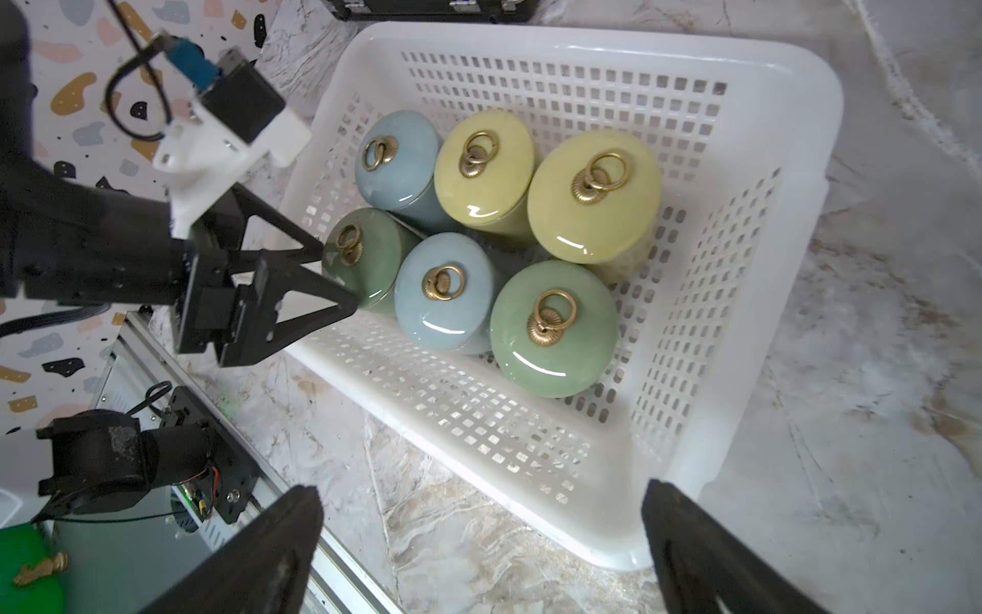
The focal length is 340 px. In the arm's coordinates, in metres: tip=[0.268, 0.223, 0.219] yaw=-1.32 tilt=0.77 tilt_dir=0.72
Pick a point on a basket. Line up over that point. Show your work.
Basket: pixel (734, 107)
Going straight down, the gripper lands at: (585, 427)
Error right in the image ≈ 0.103 m
Error up in the image ≈ 0.178 m
Image right, in the arm's axes = (cos(yaw), sin(yaw)) = (cos(-1.32), sin(-1.32)) = (0.248, -0.969)
Image up, in the arm's axes = (-sin(yaw), cos(yaw)) = (0.969, 0.248)
Move = error right × image right + error up × image up = 0.103 × (0.248, -0.969) + 0.178 × (0.969, 0.248) = (0.198, -0.056) m
Target = tip + move = (0.268, 0.223) + (0.198, -0.056) = (0.466, 0.167) m
Length of the move = √(0.198² + (-0.056)²) = 0.206 m
Lined up before moving (within 0.02 m)? 0.206 ≥ 0.02, so no
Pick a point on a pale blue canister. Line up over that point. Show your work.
Pale blue canister: pixel (448, 282)
Going straight down, the gripper lands at: (585, 427)
Error right in the image ≈ -0.073 m
Error up in the image ≈ 0.093 m
Image right, in the arm's axes = (cos(yaw), sin(yaw)) = (cos(-1.32), sin(-1.32)) = (0.248, -0.969)
Image up, in the arm's axes = (-sin(yaw), cos(yaw)) = (0.969, 0.248)
Move = error right × image right + error up × image up = -0.073 × (0.248, -0.969) + 0.093 × (0.969, 0.248) = (0.072, 0.094) m
Target = tip + move = (0.268, 0.223) + (0.072, 0.094) = (0.340, 0.317) m
Length of the move = √(0.072² + 0.094²) = 0.118 m
Lined up before moving (within 0.02 m)? 0.118 ≥ 0.02, so no
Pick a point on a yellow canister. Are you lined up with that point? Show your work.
Yellow canister: pixel (595, 193)
Going straight down, the gripper lands at: (585, 427)
Error right in the image ≈ 0.026 m
Error up in the image ≈ 0.133 m
Image right, in the arm's axes = (cos(yaw), sin(yaw)) = (cos(-1.32), sin(-1.32)) = (0.248, -0.969)
Image up, in the arm's axes = (-sin(yaw), cos(yaw)) = (0.969, 0.248)
Move = error right × image right + error up × image up = 0.026 × (0.248, -0.969) + 0.133 × (0.969, 0.248) = (0.135, 0.008) m
Target = tip + move = (0.268, 0.223) + (0.135, 0.008) = (0.403, 0.231) m
Length of the move = √(0.135² + 0.008²) = 0.135 m
Lined up (within 0.02 m)? 0.135 ≥ 0.02, so no
